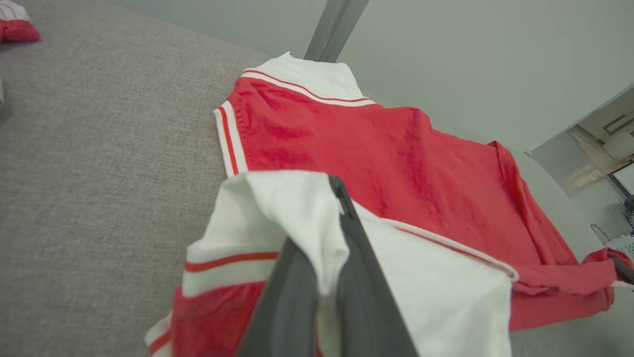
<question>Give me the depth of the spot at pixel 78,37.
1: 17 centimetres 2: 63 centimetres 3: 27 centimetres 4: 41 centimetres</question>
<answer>1</answer>
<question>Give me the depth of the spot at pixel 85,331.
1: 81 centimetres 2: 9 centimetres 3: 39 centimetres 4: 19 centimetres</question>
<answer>2</answer>
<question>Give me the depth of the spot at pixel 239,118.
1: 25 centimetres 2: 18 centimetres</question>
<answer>2</answer>
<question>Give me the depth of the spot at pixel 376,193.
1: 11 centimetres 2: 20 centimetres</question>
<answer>2</answer>
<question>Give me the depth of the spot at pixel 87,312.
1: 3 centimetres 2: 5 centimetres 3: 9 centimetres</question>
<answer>3</answer>
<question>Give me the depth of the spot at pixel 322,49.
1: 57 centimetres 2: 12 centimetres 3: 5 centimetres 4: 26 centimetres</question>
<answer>1</answer>
